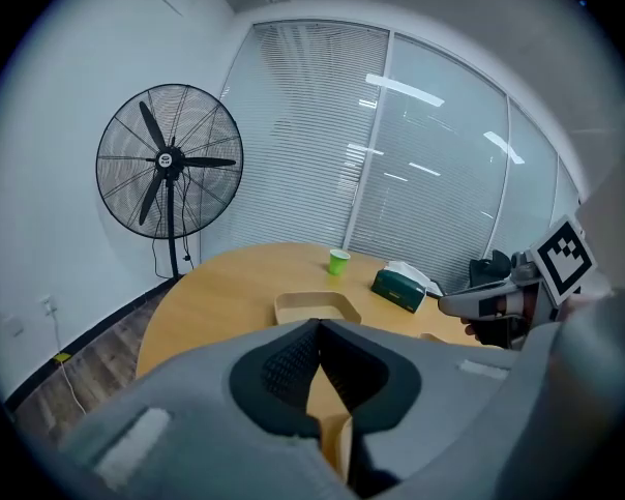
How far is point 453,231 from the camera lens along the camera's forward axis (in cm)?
82.3

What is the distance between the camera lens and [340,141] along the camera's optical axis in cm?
77.4

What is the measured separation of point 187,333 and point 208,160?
790 millimetres

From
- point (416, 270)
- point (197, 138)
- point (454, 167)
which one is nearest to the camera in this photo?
point (416, 270)

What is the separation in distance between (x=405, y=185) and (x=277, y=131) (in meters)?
0.831

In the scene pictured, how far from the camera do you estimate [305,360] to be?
84 mm

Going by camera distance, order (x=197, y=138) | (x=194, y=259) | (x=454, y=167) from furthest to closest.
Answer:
(x=194, y=259)
(x=454, y=167)
(x=197, y=138)

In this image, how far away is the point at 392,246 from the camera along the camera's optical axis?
916 mm

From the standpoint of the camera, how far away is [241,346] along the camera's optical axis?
0.066 m

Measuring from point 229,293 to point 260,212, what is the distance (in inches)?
28.67

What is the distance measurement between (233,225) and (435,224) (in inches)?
52.78

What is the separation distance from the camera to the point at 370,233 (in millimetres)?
911

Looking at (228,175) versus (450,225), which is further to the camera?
(450,225)

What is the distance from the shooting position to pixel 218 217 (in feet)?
3.305

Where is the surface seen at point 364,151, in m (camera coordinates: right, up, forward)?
(0.297, 0.562, 0.774)

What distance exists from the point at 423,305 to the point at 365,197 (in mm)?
646

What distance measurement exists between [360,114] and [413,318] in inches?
40.86

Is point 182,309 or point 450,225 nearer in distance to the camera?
point 182,309

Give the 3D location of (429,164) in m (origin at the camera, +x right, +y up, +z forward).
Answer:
(0.708, 0.516, 0.730)

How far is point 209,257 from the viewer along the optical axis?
1108 millimetres

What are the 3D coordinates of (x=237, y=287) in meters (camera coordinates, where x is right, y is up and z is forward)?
(-0.184, -0.092, 0.360)

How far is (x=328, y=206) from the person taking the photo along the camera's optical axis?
35.37 inches
